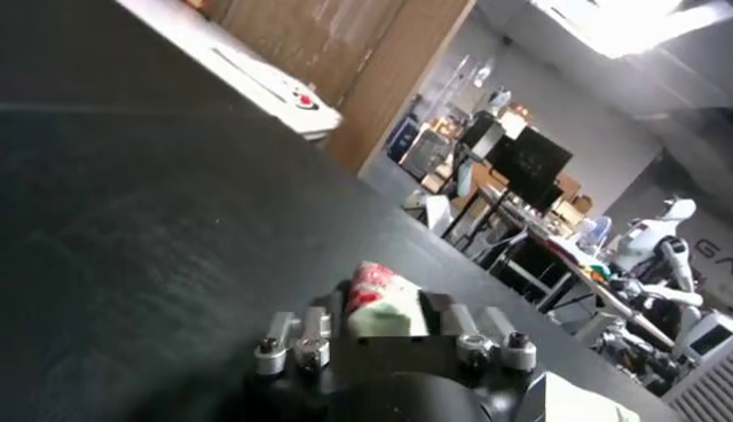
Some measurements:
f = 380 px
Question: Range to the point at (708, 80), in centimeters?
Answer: 532.6

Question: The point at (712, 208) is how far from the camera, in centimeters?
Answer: 636.4

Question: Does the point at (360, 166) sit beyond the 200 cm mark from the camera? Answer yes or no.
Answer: no

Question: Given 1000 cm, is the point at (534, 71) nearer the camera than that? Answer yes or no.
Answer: yes

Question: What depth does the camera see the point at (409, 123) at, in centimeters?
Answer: 706.5

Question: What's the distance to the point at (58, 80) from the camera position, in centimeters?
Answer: 29.2

